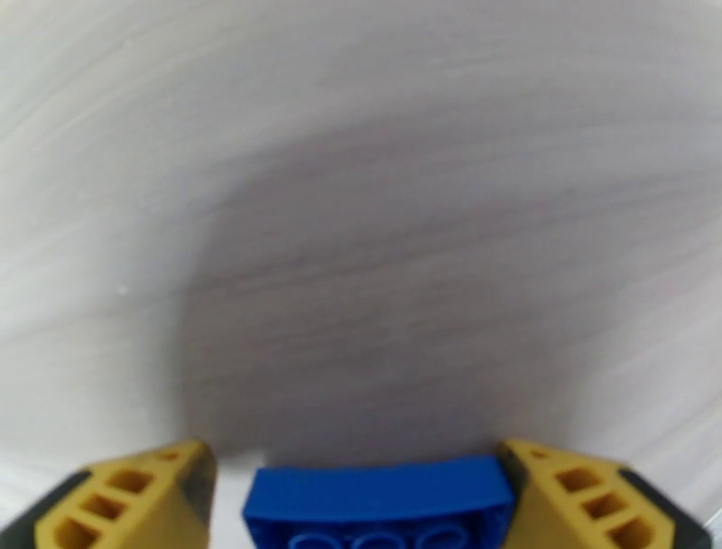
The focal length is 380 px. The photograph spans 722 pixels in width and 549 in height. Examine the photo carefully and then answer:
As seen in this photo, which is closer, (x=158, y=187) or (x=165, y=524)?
(x=165, y=524)

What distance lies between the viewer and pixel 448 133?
7.6 cm

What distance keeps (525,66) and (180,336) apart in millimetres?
107

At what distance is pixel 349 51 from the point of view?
0.073 meters

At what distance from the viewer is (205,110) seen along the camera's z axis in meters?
0.076

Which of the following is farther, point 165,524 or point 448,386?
point 448,386

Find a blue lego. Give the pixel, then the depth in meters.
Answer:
(379, 509), 0.071 meters

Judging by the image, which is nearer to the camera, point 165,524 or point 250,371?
point 165,524

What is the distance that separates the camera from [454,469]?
0.084m

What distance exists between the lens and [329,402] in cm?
8.9

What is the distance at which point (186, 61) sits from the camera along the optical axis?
0.240 feet

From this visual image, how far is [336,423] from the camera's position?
90 millimetres

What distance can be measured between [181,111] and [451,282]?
0.075m

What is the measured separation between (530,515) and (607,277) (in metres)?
0.062

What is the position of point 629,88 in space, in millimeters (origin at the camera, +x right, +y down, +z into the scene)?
(74, -51, 70)

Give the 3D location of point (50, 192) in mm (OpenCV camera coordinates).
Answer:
(-92, -25, 80)

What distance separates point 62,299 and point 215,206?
0.062 metres

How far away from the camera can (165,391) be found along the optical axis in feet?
0.296
